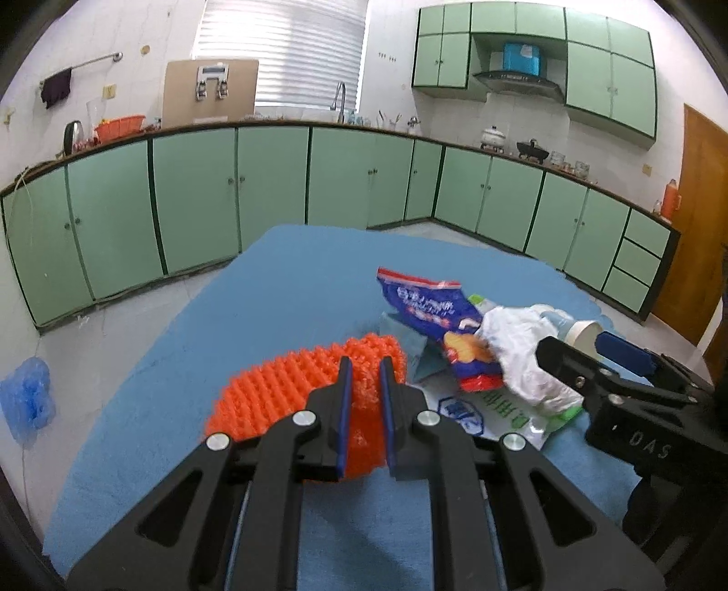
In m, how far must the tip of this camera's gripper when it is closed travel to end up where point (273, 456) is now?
0.07

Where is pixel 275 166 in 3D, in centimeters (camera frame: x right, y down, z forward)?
(-48.2, -70.5, 131.7)

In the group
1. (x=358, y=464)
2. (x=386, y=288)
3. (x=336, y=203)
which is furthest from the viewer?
(x=336, y=203)

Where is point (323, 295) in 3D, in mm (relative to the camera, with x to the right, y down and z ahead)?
(-47, -4, 307)

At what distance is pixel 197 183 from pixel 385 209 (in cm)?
135.0

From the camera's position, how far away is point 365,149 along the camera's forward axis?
164.3cm

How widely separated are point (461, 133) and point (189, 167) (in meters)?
2.60

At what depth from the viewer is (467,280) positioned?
37.4 cm

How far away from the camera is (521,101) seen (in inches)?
73.63

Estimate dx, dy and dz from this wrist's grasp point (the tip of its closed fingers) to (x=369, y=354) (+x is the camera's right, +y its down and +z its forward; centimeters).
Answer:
(0.2, -0.7, 0.5)

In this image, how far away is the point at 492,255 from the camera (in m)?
0.47

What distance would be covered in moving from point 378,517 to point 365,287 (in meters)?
0.25

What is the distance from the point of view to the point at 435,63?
1.92m

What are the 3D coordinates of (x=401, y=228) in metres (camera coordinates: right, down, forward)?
(0.282, -0.570, 2.229)

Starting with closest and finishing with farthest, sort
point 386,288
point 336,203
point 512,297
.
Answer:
point 386,288
point 512,297
point 336,203

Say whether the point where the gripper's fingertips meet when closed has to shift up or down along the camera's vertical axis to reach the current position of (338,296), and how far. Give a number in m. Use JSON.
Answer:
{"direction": "up", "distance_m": 0.038}

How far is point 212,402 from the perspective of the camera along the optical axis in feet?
0.57

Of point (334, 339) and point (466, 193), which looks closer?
point (334, 339)

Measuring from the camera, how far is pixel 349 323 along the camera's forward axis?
26.9 centimetres

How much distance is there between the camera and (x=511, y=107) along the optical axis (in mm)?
1976

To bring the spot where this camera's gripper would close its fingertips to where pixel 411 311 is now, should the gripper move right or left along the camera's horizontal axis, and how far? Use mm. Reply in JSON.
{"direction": "right", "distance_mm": 34}

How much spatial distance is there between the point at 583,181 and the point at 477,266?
6.115 ft

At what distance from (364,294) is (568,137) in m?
2.69

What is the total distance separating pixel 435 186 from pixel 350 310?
2383 mm

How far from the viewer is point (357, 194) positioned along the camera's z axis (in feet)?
5.86

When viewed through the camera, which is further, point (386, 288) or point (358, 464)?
point (386, 288)

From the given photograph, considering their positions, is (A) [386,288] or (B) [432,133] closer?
(A) [386,288]
